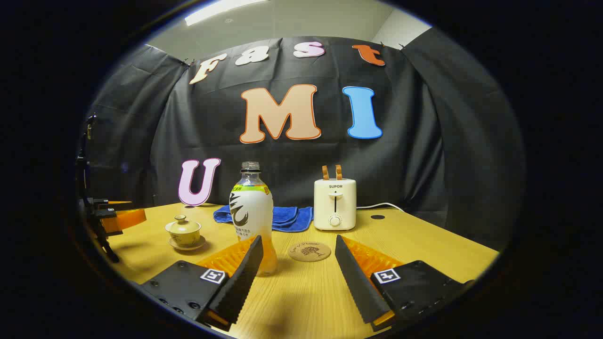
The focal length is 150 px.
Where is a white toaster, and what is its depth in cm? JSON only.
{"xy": [333, 191], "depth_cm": 38.1}
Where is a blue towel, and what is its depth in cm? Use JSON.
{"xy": [292, 218], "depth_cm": 50.2}
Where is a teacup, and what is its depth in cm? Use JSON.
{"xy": [183, 229], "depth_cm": 22.8}
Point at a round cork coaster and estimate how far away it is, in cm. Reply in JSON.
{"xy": [311, 251], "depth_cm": 28.5}
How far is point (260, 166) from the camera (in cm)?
65.7
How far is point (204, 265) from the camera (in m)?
0.069
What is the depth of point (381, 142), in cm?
56.8
